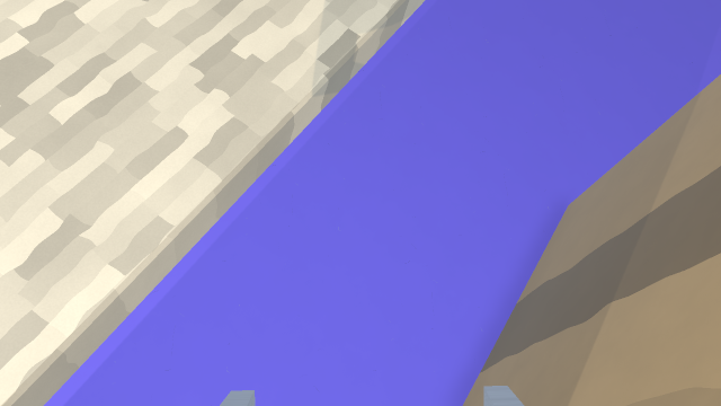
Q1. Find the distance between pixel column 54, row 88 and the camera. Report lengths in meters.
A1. ~0.245 metres

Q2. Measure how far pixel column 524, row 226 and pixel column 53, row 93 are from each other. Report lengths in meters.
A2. ~0.923 metres

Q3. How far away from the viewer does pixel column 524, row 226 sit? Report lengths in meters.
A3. ~1.053 metres

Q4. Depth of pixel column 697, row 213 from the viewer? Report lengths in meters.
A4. ~0.551 metres

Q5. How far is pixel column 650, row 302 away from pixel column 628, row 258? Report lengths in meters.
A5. ~0.127 metres

